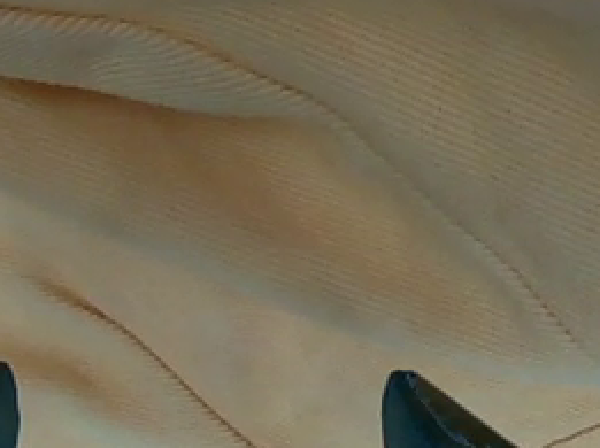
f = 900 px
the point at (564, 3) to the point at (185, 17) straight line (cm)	5.4
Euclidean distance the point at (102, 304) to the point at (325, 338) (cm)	5.2
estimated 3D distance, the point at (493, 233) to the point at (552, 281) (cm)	1.3
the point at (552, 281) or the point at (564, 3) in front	point at (564, 3)
